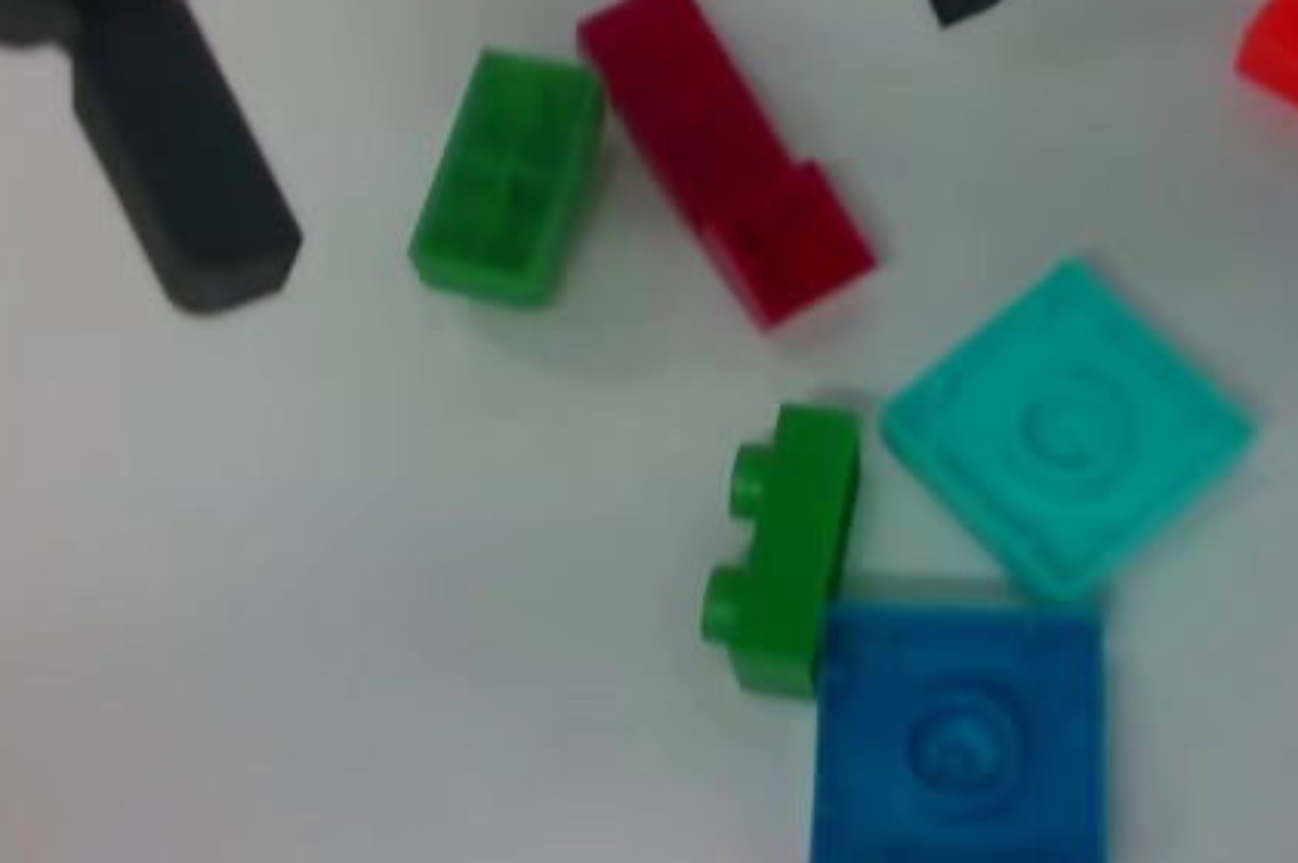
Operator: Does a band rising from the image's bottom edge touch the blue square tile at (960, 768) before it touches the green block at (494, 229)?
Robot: Yes.
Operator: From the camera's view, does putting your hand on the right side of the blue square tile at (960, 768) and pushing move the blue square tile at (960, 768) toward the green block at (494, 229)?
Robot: Yes.
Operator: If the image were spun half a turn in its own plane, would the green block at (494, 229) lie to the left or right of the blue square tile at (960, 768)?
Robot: Right.
